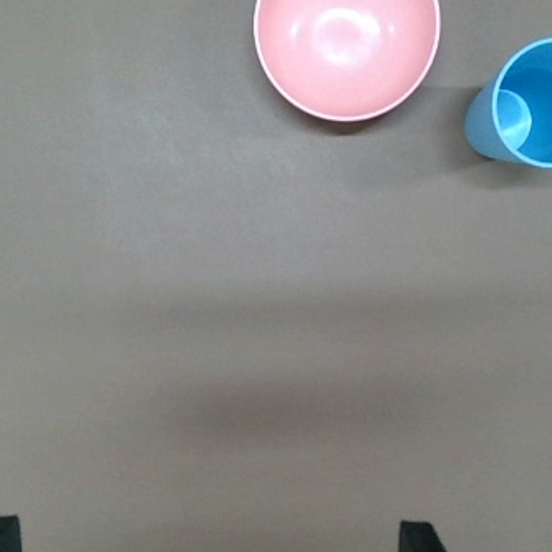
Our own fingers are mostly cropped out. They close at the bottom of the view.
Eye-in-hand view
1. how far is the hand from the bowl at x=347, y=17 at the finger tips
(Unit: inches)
~17.6 inches
